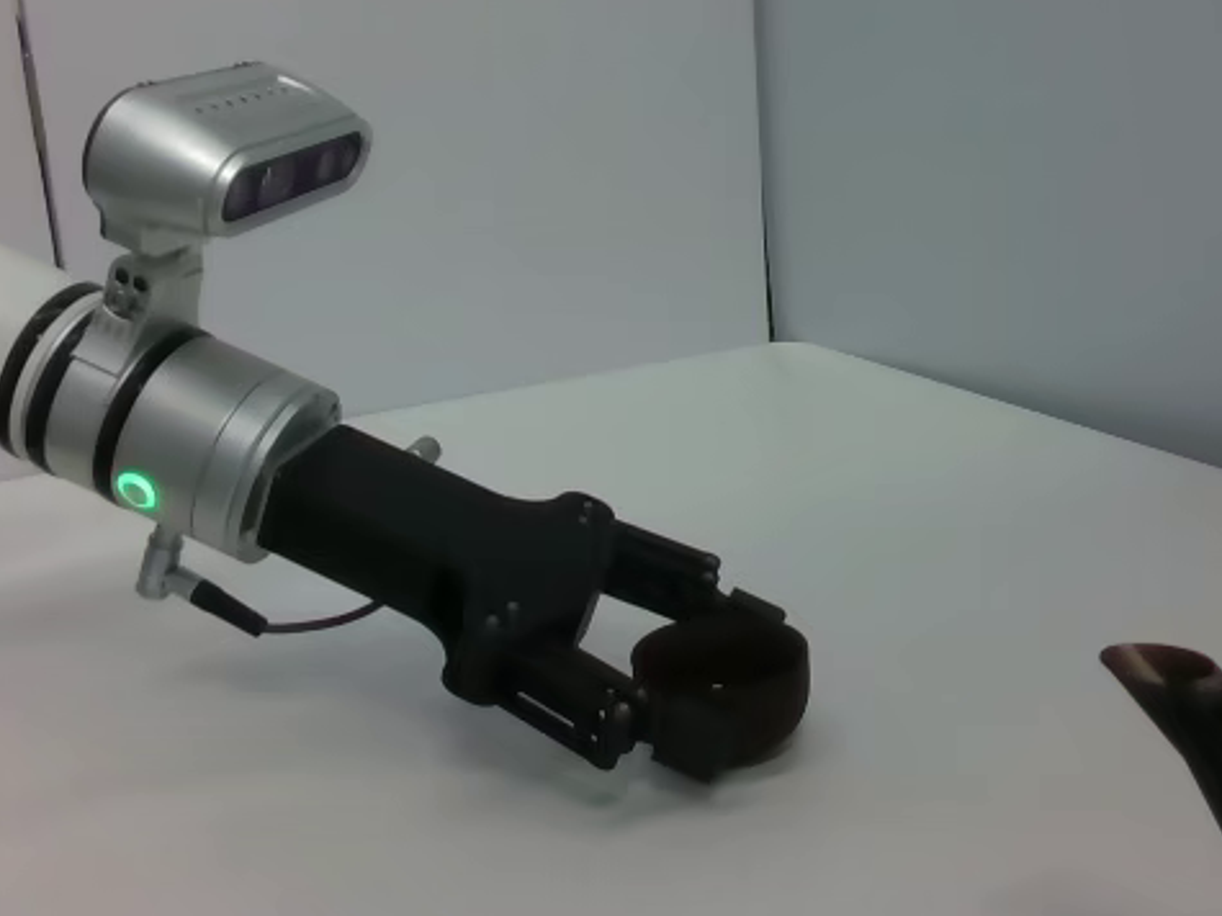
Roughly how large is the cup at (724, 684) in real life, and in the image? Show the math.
Real size ≈ 4.6 cm
Edge pixels: (700, 616), (754, 764)
Size in the image = √((754 − 700)² + (764 − 616)²) = 158 px
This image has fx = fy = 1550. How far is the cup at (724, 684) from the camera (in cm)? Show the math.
Distance from the camera = focal length × real size ÷ size in the image = 1550 × 4.6 ÷ 158 = 45.1 cm
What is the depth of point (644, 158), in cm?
89.7
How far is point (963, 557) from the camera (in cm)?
58.2
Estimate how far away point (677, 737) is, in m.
0.425
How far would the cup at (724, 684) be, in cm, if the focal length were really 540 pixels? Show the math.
Distance from the camera = focal length × real size ÷ size in the image = 540 × 4.6 ÷ 158 = 15.7 cm
